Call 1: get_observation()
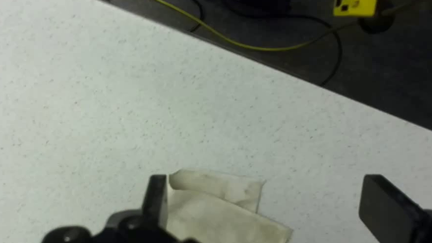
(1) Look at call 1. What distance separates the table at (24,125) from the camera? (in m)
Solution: The depth is 0.394m.
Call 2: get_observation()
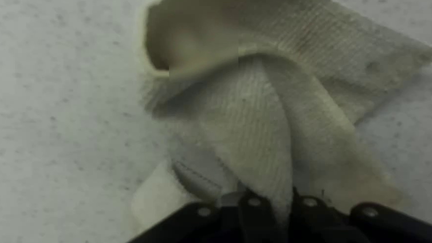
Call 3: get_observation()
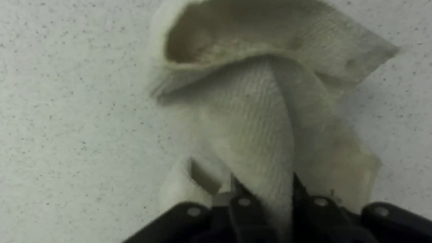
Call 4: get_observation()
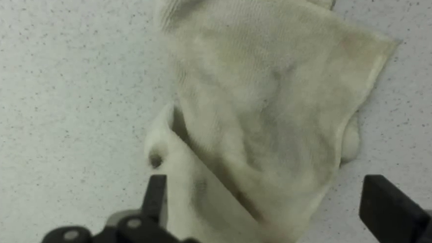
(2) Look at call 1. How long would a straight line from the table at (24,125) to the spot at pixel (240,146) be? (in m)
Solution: Close to 0.244m.
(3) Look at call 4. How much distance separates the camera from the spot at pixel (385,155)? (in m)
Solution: Somewhere near 0.286m.
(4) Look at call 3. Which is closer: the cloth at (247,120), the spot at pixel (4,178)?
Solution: Looks like the cloth at (247,120).
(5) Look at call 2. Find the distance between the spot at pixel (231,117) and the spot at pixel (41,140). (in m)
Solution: About 0.094m.
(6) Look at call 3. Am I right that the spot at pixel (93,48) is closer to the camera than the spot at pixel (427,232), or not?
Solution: no
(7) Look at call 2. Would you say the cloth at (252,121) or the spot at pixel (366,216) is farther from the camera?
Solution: My answer is the cloth at (252,121).
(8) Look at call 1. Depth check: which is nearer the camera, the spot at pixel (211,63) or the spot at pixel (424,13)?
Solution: Closer: the spot at pixel (211,63)
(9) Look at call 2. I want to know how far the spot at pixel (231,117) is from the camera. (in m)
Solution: I'd estimate 0.144m.
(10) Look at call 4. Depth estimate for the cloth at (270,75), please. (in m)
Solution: Approximately 0.258m.
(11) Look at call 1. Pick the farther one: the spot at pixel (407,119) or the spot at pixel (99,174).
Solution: I think the spot at pixel (407,119).
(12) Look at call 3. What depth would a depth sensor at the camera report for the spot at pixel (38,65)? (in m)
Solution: 0.235m, roughly.
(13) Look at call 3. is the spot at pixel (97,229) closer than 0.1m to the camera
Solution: no
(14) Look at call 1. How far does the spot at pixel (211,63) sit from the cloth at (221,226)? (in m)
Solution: Somewhere around 0.181m.
